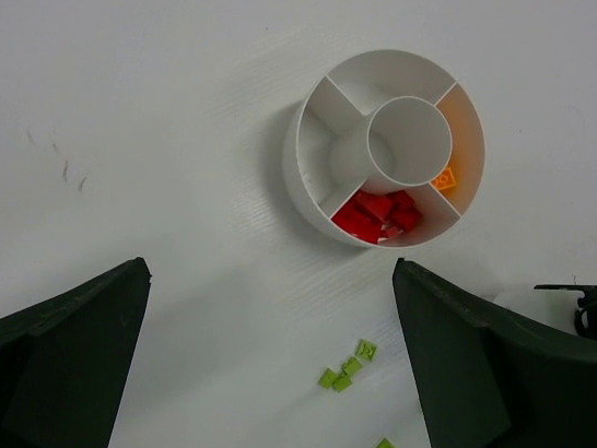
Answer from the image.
What depth does the camera see point (513, 263) at? No need to be exact.
I'd estimate 0.44 metres.

Tell me if point (376, 202) is beyond 0.2 metres from the camera. Yes or no?
Yes

How much more distant from the viewpoint is point (200, 413) than point (344, 68)? No need to be exact.
About 0.05 metres further away.

